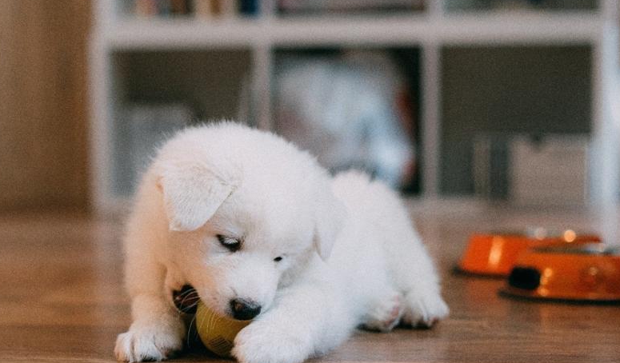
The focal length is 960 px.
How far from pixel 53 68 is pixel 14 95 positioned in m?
0.25

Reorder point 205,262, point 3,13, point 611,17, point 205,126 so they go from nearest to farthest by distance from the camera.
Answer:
point 205,262 < point 205,126 < point 611,17 < point 3,13

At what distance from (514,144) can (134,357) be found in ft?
10.9

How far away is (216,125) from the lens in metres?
1.54

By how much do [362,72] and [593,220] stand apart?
1.36 m

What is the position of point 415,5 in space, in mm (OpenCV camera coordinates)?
(492, -818, 4455)

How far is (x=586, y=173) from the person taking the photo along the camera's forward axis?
431 centimetres

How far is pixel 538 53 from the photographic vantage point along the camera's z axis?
15.2 ft

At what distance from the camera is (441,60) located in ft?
15.6

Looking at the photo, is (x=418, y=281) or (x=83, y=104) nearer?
(x=418, y=281)

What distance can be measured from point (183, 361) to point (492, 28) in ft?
10.6

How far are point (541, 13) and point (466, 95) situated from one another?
61cm

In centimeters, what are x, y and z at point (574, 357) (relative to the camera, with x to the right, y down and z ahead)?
(38, 26, 139)

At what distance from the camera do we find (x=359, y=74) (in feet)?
14.9

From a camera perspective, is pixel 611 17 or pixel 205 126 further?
pixel 611 17

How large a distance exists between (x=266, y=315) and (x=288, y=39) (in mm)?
3250

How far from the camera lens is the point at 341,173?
2.00m

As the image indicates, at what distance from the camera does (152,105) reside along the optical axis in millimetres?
4766

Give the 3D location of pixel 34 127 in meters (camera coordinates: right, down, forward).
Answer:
(-1.47, -0.29, 5.12)

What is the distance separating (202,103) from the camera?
485 cm

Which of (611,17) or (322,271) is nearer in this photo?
(322,271)

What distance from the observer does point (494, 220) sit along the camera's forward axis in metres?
3.90

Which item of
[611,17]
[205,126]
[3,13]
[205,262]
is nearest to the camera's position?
[205,262]
